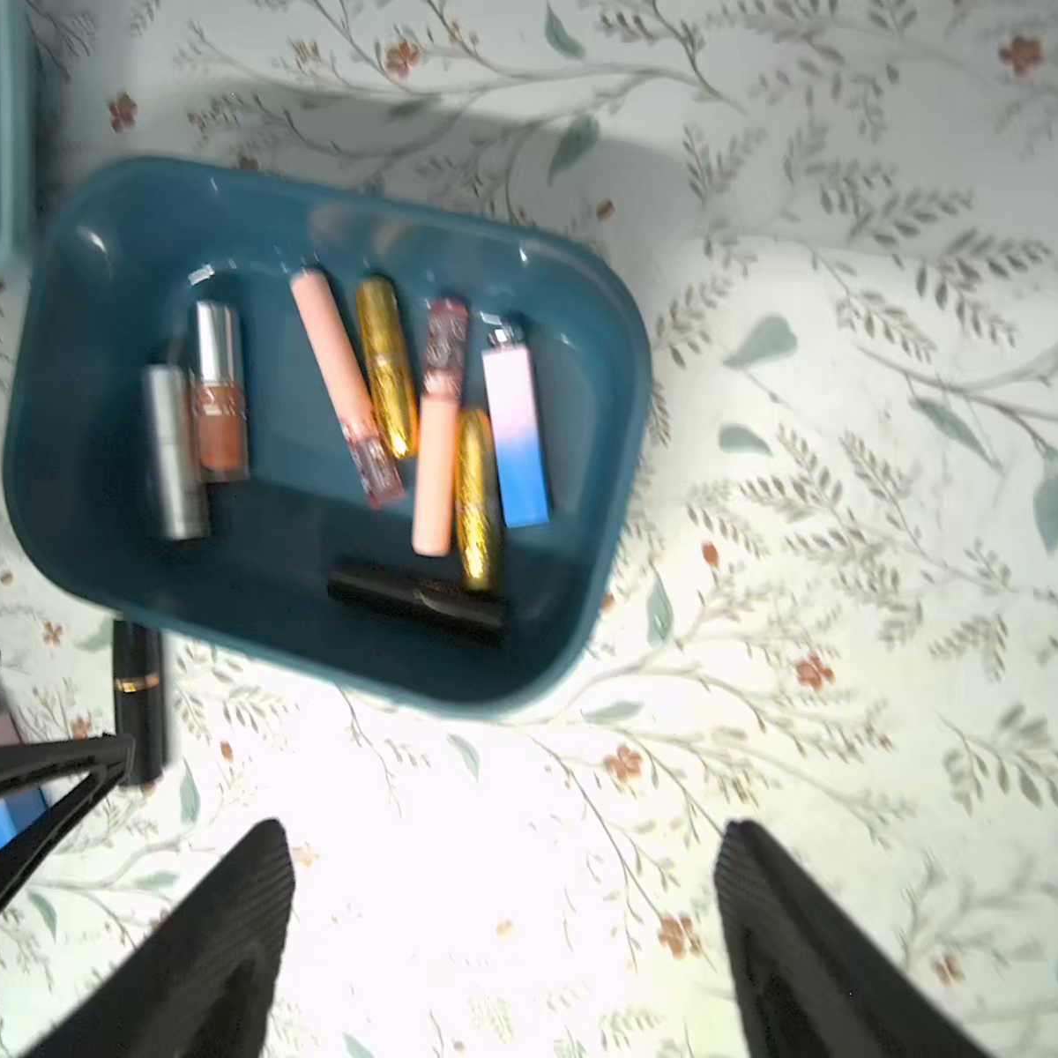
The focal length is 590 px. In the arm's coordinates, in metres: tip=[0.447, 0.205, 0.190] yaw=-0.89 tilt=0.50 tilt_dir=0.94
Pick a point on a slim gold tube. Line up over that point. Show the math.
Slim gold tube: pixel (377, 306)
Spot straight below the gripper: (562, 680)
Gap right in the image: about -0.082 m
Gap up in the image: about 0.140 m
Image right, in the arm's axes = (cos(yaw), sin(yaw)) = (cos(-0.89), sin(-0.89)) = (0.629, -0.777)
Image up, in the arm's axes = (-sin(yaw), cos(yaw)) = (0.777, 0.629)
Move = gap right * image right + gap up * image up = -0.082 * (0.629, -0.777) + 0.140 * (0.777, 0.629) = (0.057, 0.152) m
Target = tip + move = (0.447, 0.205) + (0.057, 0.152) = (0.504, 0.357) m
Distance to move = sqrt(0.057^2 + 0.152^2) = 0.162 m
Lined up already (within 0.02 m)? 0.162 >= 0.02, so no
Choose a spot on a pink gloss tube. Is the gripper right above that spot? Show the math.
Pink gloss tube: pixel (377, 472)
Spot straight below the gripper: (562, 680)
Gap right in the image: about -0.085 m
Gap up in the image: about 0.073 m
Image right, in the arm's axes = (cos(yaw), sin(yaw)) = (cos(-0.89), sin(-0.89)) = (0.629, -0.777)
Image up, in the arm's axes = (-sin(yaw), cos(yaw)) = (0.777, 0.629)
Move = gap right * image right + gap up * image up = -0.085 * (0.629, -0.777) + 0.073 * (0.777, 0.629) = (0.003, 0.112) m
Target = tip + move = (0.447, 0.205) + (0.003, 0.112) = (0.450, 0.317) m
Distance to move = sqrt(0.003^2 + 0.112^2) = 0.112 m
Lined up (within 0.02 m)? 0.112 >= 0.02, so no
